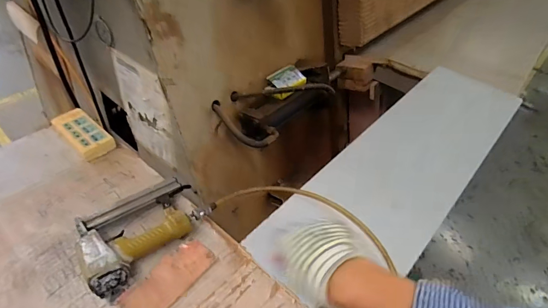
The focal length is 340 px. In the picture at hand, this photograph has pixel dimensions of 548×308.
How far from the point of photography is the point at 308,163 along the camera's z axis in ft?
4.36

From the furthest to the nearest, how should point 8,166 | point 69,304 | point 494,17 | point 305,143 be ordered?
point 494,17 → point 305,143 → point 8,166 → point 69,304

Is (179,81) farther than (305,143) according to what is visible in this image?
No

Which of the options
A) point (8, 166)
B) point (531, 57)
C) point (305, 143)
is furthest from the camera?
point (531, 57)

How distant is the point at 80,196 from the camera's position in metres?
0.73

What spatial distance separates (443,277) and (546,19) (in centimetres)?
136.5

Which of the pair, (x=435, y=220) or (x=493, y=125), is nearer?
(x=435, y=220)

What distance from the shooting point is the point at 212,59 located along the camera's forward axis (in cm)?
89.8

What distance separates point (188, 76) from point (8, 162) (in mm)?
464

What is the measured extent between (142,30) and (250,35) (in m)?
0.32

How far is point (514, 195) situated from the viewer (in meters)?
2.25

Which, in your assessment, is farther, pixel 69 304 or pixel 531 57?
pixel 531 57

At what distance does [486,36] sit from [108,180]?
1.82 m

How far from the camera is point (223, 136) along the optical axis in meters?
0.98

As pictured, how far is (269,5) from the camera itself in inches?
38.95

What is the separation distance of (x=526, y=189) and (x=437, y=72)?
5.305ft

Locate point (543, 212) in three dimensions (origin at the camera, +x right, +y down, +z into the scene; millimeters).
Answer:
(1641, 358, 2084)

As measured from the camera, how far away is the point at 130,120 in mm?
1026

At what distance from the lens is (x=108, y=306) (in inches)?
22.97

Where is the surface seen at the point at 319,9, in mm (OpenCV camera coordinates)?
(158, -507, 1198)

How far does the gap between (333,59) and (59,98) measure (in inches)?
45.24

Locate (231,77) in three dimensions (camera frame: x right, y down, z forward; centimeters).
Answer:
(-12.0, -21.5, 96.6)

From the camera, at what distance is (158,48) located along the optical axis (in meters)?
0.78
